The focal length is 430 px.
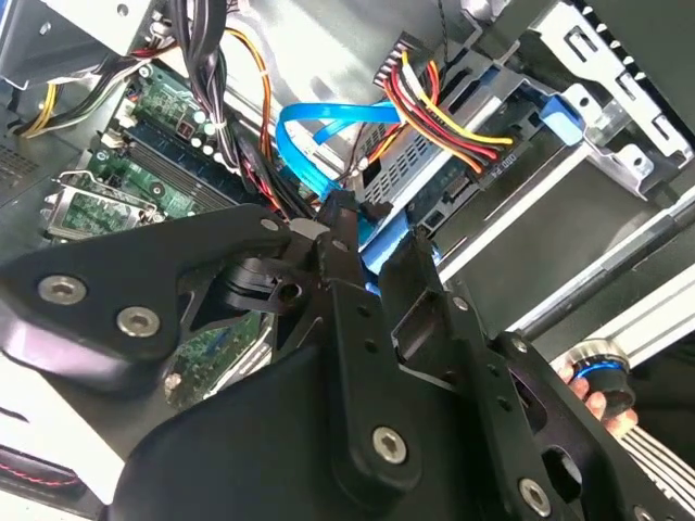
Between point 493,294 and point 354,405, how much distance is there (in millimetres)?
214

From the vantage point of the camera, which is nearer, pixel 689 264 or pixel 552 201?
pixel 689 264

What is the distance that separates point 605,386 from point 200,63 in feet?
1.42

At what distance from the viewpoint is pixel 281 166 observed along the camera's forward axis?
27.2cm

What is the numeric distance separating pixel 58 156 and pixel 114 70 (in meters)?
0.08

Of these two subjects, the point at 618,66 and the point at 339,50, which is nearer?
the point at 618,66

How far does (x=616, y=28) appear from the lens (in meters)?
0.13

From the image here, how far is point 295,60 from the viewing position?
0.29 meters

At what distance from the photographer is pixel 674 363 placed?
64.1 cm

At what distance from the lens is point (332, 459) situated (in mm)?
63

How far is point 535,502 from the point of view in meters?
0.06

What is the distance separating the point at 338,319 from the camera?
0.08 metres

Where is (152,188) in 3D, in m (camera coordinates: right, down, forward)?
(-0.145, -0.053, 0.324)

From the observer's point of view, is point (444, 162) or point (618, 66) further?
point (444, 162)

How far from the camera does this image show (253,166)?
0.847 feet

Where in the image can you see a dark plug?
(498, 163)

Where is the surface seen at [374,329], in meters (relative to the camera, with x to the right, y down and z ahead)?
(0.006, 0.014, 0.085)

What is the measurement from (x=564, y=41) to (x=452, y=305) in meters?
0.09
